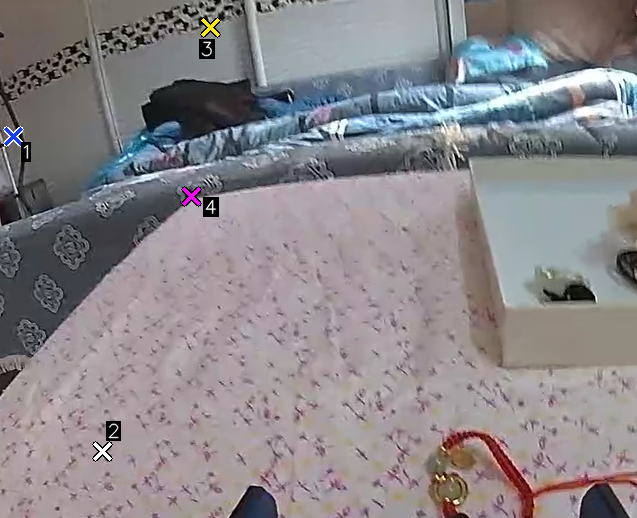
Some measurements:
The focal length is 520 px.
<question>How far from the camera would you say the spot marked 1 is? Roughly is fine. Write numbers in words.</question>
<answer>two hundred seventy centimetres</answer>
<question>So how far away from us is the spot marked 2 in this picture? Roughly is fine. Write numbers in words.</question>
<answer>twenty-three centimetres</answer>
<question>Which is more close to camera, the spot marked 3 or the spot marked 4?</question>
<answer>the spot marked 4</answer>
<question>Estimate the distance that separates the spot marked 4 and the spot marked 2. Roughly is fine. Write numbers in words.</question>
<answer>sixty-four centimetres</answer>
